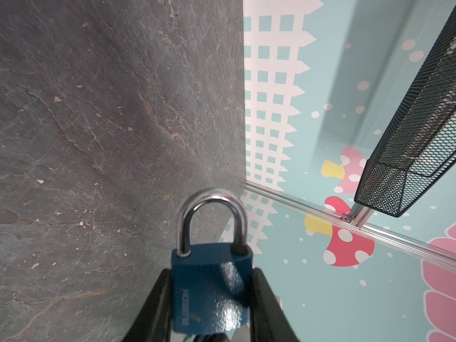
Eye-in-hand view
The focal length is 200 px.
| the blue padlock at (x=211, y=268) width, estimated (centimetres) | 3.5 |
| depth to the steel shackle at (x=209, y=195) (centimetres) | 9.0 |
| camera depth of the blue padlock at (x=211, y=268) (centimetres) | 8.3 |
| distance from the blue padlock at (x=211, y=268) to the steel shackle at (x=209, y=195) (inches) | 1.1 |
